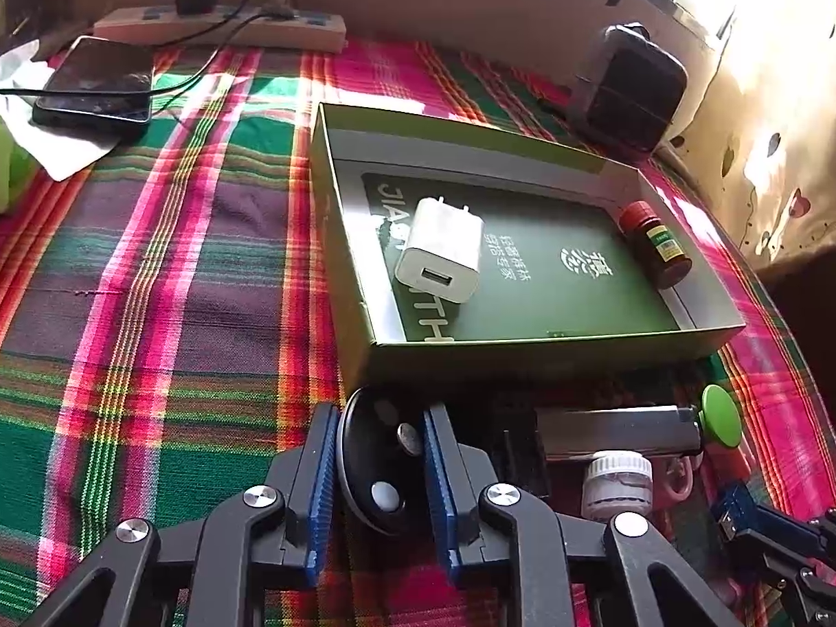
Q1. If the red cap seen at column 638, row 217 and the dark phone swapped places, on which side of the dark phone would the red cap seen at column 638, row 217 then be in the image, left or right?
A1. left

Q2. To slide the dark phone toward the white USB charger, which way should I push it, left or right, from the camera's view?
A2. right

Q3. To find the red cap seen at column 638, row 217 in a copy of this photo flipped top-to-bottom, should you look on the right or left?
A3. right

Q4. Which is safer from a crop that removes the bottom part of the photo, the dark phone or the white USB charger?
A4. the dark phone

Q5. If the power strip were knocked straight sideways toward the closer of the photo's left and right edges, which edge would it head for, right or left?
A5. left

